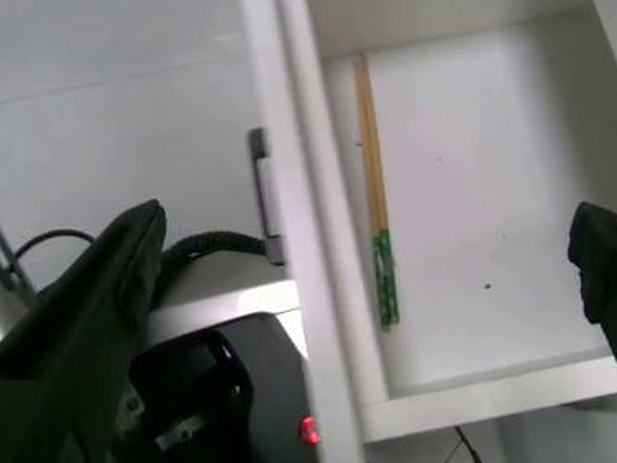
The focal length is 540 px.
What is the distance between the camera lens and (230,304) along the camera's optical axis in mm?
554

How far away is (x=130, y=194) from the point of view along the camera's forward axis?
857 mm

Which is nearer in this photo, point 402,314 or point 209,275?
point 402,314

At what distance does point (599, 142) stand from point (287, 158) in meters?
0.240

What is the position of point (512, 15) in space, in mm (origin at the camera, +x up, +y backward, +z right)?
(165, -402, 156)

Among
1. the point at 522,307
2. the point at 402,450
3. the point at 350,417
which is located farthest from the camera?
the point at 402,450

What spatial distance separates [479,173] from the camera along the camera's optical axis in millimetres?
387

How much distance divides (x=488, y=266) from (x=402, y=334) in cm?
7.8

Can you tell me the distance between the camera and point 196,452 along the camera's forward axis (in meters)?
0.558

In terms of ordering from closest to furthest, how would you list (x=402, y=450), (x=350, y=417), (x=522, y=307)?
(x=350, y=417), (x=522, y=307), (x=402, y=450)

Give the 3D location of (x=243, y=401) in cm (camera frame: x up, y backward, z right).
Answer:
(-17.3, -55.1, -6.6)

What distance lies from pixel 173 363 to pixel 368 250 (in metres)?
0.282

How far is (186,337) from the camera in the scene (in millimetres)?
559

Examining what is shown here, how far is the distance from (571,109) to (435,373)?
212 mm

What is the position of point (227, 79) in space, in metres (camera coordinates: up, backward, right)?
(0.247, -0.881, -0.131)

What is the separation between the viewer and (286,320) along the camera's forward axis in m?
0.542

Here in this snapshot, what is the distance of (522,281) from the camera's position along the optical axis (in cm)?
36.6

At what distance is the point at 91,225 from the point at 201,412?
41.5cm

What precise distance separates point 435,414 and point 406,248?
0.538 ft

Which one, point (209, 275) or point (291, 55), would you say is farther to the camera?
point (209, 275)

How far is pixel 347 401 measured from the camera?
23.5 centimetres

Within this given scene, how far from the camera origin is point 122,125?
0.889 metres

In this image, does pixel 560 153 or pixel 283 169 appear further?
pixel 560 153
